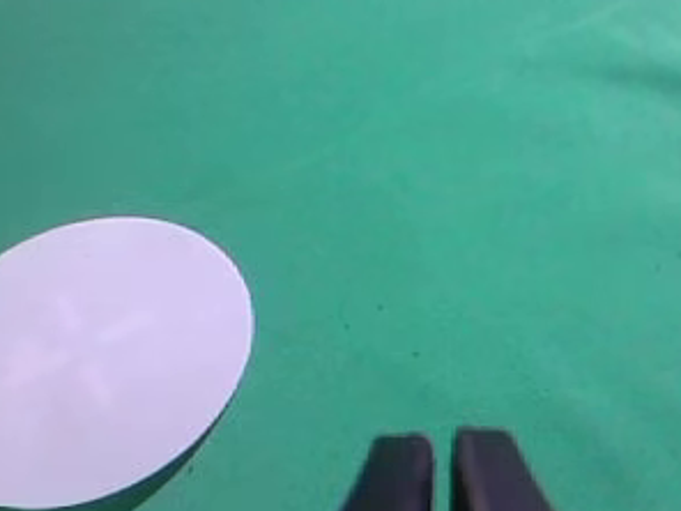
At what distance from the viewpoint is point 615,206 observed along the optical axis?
1.235 feet

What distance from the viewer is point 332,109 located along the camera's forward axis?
0.449 meters

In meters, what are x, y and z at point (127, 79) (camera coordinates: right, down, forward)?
(-0.092, -0.077, 0.501)

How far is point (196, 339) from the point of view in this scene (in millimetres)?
390

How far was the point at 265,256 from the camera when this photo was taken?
1.349ft

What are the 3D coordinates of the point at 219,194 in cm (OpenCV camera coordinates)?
(-4.6, -2.4, 43.9)

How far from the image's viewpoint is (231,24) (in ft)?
1.654

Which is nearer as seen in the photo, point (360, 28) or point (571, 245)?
point (571, 245)

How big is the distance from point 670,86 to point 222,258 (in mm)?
174

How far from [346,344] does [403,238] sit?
46mm

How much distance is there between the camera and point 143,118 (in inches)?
18.94

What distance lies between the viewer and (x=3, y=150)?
0.494 m

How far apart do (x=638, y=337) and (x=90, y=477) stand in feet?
0.579

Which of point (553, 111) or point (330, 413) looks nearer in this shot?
point (330, 413)

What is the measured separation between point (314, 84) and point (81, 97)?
0.109 meters

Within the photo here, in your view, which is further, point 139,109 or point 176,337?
point 139,109

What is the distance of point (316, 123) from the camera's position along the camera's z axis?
1.468 feet

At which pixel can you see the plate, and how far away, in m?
[77,364], 0.396 m
